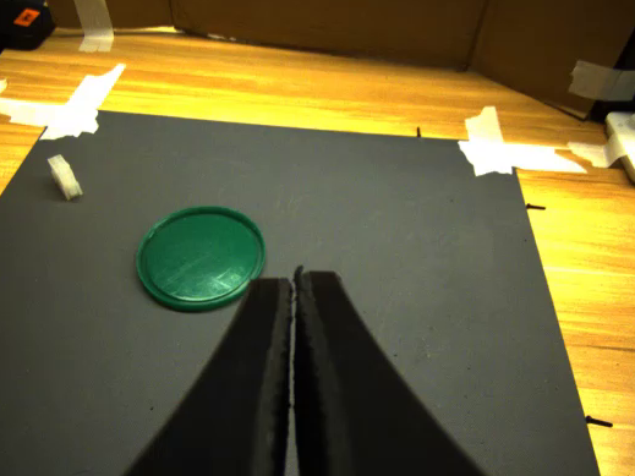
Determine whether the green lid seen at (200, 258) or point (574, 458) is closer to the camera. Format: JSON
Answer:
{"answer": "point (574, 458)"}
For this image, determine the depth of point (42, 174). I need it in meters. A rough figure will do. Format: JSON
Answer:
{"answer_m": 0.48}
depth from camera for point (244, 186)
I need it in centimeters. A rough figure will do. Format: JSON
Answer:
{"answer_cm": 48}
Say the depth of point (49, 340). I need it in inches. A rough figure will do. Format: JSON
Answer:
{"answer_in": 15}
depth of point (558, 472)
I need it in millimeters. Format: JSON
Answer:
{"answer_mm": 348}
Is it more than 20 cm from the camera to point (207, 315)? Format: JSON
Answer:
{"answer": true}
